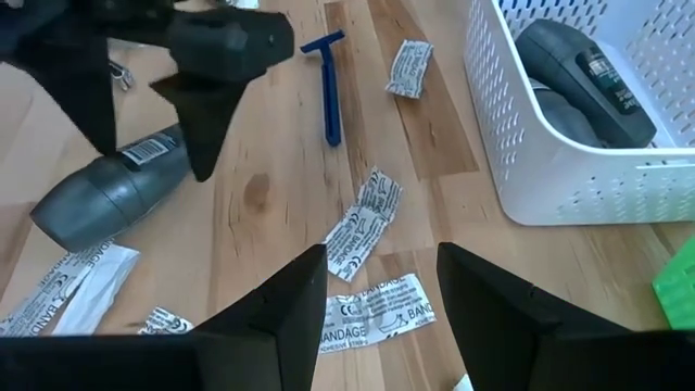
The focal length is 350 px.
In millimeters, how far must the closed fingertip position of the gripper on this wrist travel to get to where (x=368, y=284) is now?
100

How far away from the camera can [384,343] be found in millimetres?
185

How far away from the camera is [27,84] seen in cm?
31.6

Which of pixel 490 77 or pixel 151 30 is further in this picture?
pixel 490 77

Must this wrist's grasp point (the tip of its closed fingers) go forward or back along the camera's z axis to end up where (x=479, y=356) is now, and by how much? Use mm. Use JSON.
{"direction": "back", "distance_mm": 31}

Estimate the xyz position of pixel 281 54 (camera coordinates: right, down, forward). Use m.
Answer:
(-0.035, -0.067, 0.168)

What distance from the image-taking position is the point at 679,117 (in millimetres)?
233

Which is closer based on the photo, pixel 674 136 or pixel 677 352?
pixel 677 352

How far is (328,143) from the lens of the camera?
0.26 meters

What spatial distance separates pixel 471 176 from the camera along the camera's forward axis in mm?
238

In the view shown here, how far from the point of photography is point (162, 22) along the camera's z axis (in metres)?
0.17

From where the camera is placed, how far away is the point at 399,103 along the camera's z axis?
278 millimetres

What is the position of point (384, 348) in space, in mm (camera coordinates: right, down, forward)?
(16, 81, 184)

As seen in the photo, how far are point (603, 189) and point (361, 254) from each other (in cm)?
12.8

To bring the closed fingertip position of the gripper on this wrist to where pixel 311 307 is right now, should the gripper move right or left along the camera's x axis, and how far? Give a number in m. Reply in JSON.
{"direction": "left", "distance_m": 0.020}

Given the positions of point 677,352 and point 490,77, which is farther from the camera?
point 490,77

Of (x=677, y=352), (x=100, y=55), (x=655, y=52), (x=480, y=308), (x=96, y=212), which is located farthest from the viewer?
(x=655, y=52)

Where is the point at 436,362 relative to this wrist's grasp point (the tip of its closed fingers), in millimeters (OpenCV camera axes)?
(32, 67, 70)

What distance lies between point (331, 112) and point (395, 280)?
0.14 meters

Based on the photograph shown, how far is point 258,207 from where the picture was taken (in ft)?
0.77

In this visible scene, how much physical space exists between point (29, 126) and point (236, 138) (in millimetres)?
180

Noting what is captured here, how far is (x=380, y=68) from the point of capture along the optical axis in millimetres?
301

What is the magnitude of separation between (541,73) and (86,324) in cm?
33.4

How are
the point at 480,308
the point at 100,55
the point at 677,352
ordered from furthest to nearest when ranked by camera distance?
the point at 100,55 > the point at 480,308 > the point at 677,352

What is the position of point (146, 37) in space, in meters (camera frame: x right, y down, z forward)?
(-0.103, -0.078, 0.173)

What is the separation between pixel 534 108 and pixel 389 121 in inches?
5.14

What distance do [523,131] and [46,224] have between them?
25.5cm
